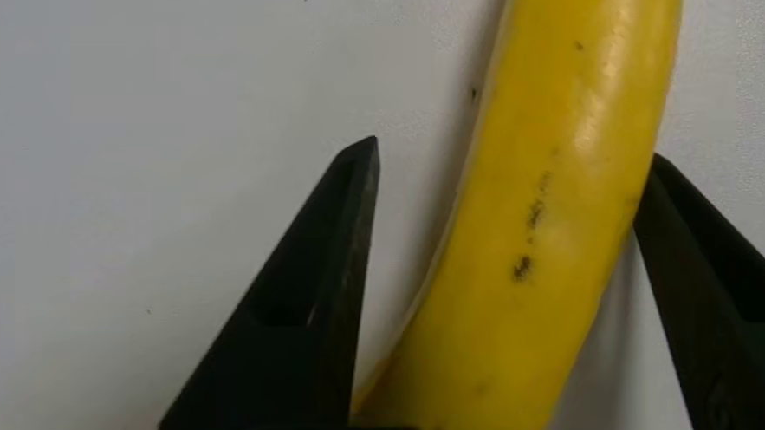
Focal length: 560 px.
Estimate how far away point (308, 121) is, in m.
0.132
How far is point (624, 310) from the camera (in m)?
0.131
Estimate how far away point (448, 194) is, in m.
0.132
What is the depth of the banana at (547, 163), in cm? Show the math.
True size ≈ 3.2 cm
Edges: (475, 136), (639, 197)
Size in the image = √((639 − 475)² + (197 − 136)²) = 175 px
Distance from the camera = focal length × true size ÷ size in the image = 560 × 3.2 ÷ 175 = 10.2 cm
